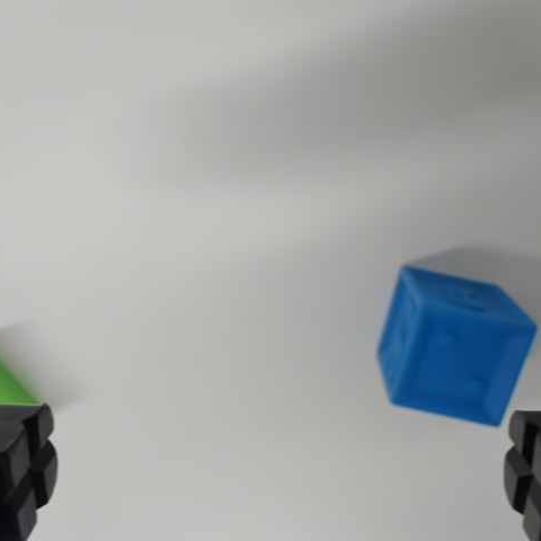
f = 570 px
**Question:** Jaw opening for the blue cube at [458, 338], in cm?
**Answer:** about 7.2 centimeters

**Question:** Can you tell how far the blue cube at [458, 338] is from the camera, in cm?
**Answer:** about 26.5 centimeters

